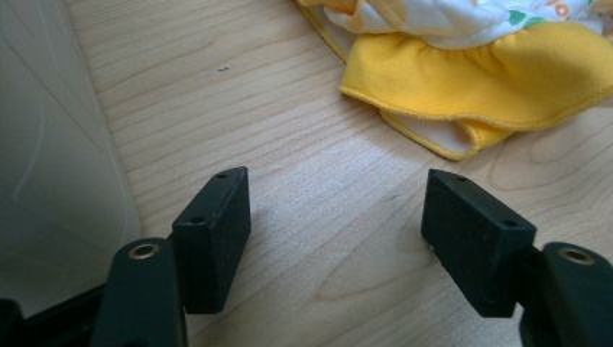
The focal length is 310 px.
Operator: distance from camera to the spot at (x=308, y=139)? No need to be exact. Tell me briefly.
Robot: About 126 mm from the camera.
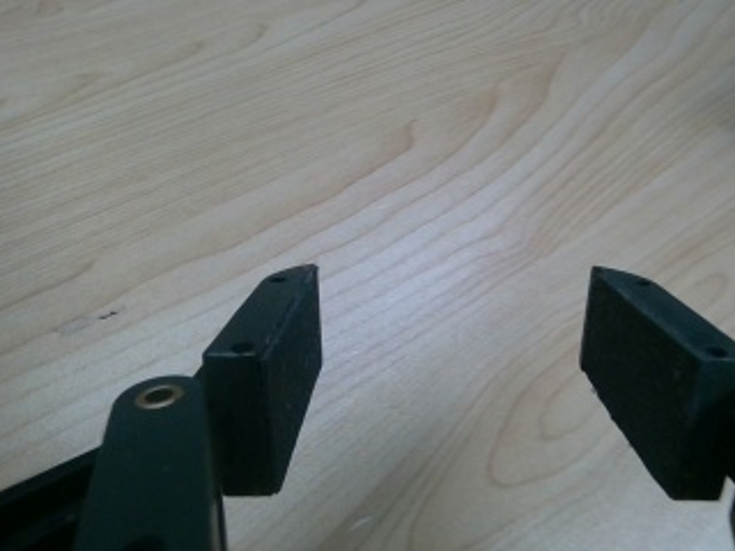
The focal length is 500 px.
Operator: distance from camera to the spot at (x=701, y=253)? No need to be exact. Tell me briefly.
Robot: About 188 mm from the camera.
